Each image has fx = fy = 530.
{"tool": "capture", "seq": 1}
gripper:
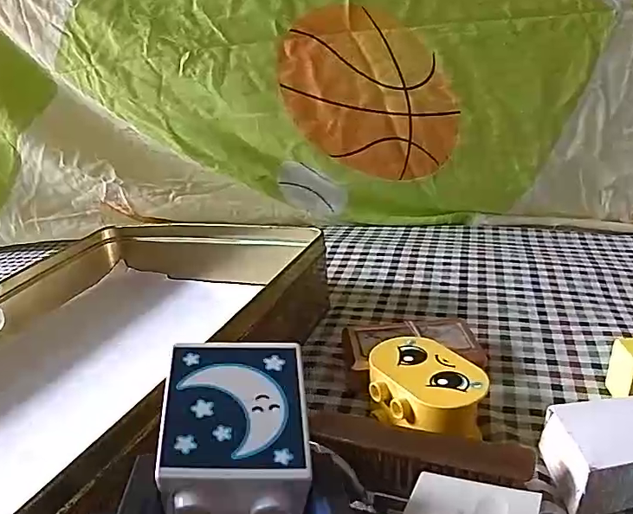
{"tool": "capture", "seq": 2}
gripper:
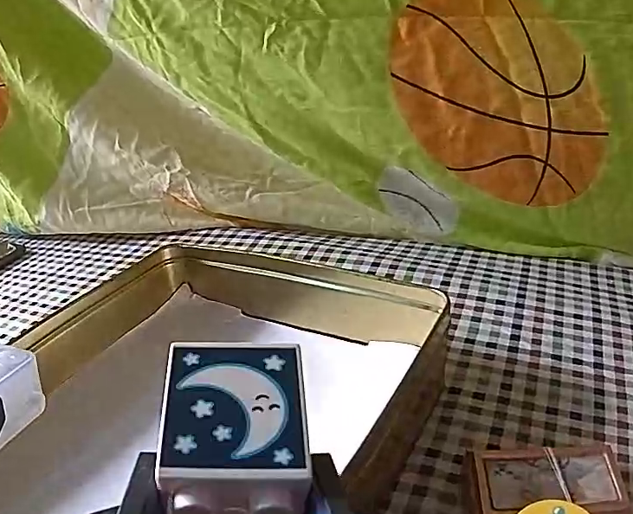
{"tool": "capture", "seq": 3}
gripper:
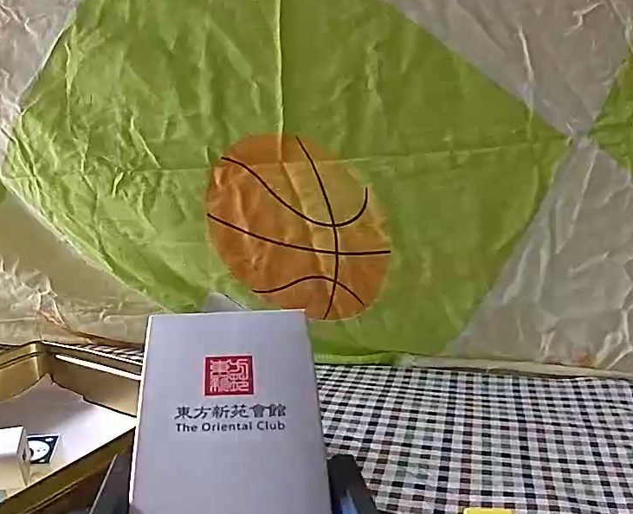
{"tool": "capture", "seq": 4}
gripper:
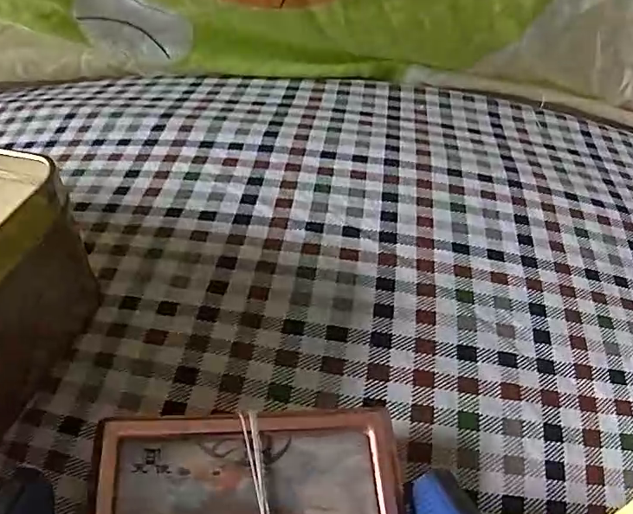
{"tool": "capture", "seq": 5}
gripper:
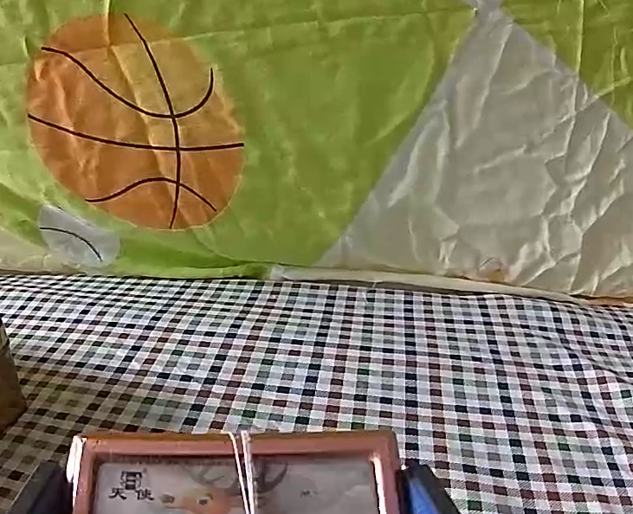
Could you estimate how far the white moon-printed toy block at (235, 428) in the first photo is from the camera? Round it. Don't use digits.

ten centimetres

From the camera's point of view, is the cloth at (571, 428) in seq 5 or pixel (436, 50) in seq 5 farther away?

pixel (436, 50) in seq 5

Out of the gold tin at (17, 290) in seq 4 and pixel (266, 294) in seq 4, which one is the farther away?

pixel (266, 294) in seq 4

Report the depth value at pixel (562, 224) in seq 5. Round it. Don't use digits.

thirty-six centimetres

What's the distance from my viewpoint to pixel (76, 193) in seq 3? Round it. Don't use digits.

forty-seven centimetres

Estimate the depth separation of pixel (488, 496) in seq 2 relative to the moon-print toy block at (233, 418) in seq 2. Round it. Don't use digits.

eight centimetres

